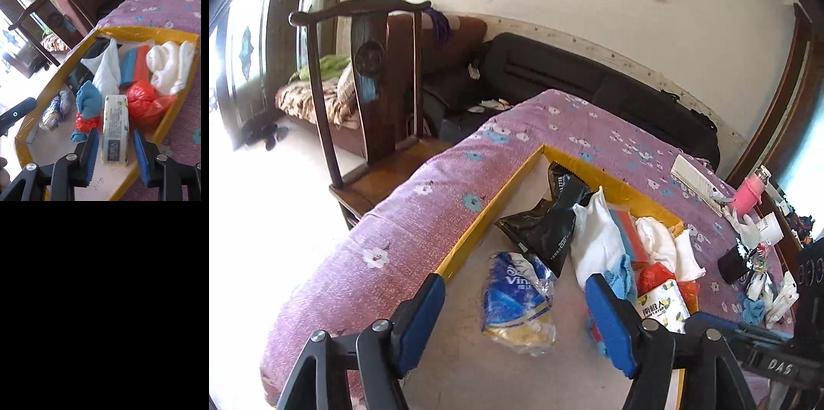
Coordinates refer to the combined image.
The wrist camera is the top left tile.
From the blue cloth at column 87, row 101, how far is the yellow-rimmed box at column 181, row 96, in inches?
4.4
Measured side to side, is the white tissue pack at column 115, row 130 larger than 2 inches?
No
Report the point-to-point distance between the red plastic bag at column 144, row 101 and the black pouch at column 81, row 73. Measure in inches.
5.3
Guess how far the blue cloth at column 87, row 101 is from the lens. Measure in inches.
6.7
